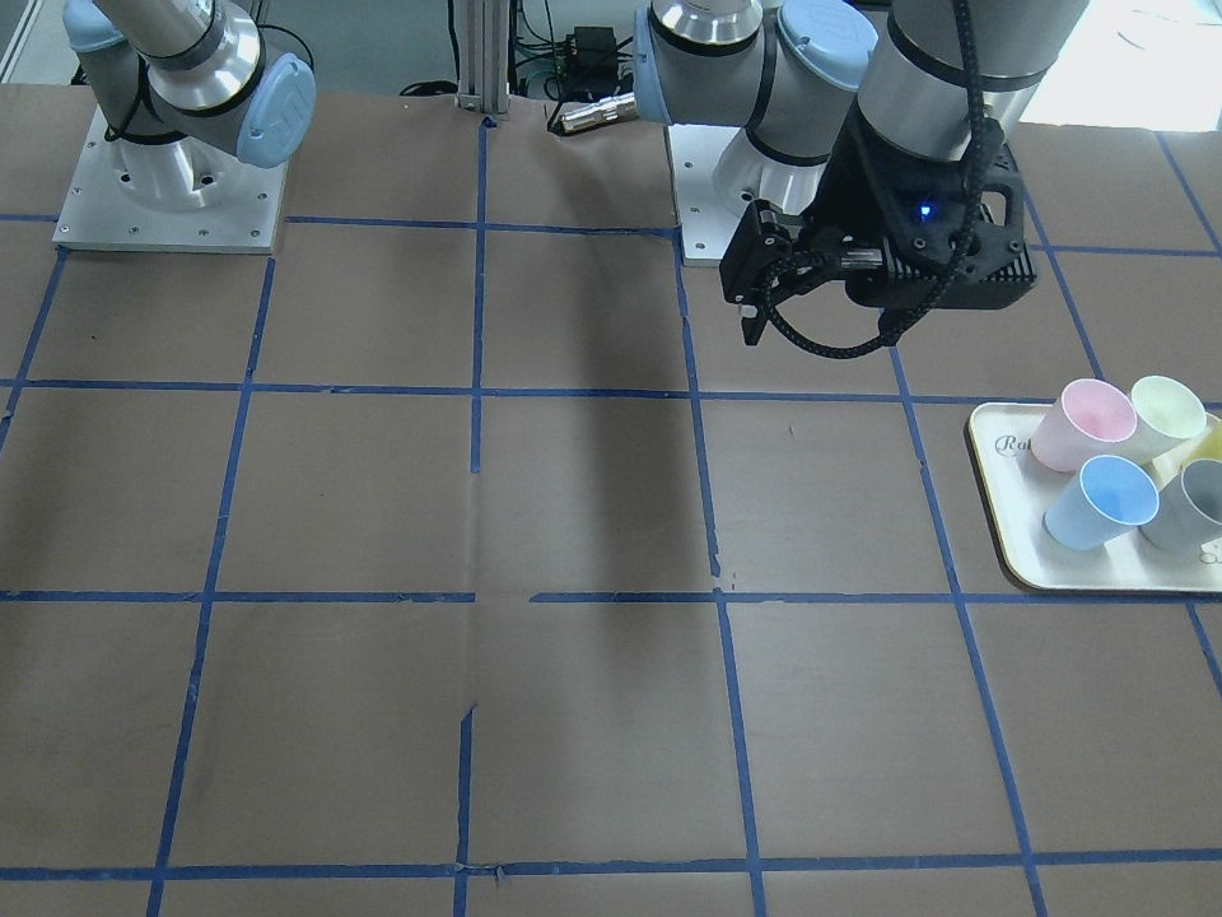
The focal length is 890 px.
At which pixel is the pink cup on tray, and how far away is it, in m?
(1090, 414), 0.937 m
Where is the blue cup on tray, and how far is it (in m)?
(1110, 497), 0.895 m
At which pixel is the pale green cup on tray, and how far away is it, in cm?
(1166, 414), 93.8 cm
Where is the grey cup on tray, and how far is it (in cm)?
(1206, 498), 88.8 cm
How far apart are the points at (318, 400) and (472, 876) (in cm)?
50.1
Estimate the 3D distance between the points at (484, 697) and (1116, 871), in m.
0.562
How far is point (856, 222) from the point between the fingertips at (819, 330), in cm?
12.5
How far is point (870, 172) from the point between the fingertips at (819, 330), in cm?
15.7
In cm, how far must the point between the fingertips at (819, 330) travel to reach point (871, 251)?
17.2
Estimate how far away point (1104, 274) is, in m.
1.101
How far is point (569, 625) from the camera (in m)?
0.841
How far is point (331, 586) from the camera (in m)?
0.854
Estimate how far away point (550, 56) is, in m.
2.244
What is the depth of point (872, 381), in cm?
99.9
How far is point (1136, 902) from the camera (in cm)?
74.5
